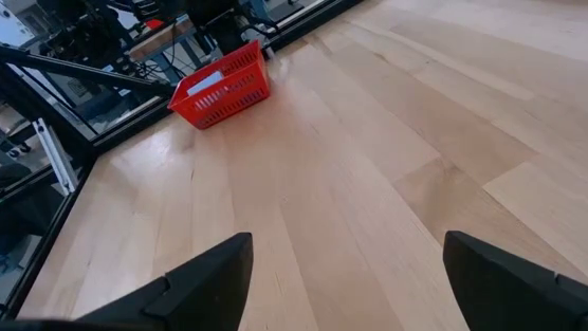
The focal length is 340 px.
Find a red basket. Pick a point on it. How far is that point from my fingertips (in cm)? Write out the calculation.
Where the fingertips would meet: at (353, 247), depth ~ 10.9 cm
Red basket: at (221, 90), depth ~ 49.1 cm
Ahead = object depth - fingertip depth = 49.1 - 10.9 = 38.2 cm
Right of the fingertips ~ -15.1 cm
Down from the fingertips ~ -16.0 cm
Straight-line distance = sqrt(ahead**2 + right**2 + down**2) = sqrt(38.2**2 + (-15.1)**2 + (-16.0)**2) = 44.1 cm
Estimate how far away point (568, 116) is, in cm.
24.8
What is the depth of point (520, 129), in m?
0.259
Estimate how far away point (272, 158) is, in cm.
38.6
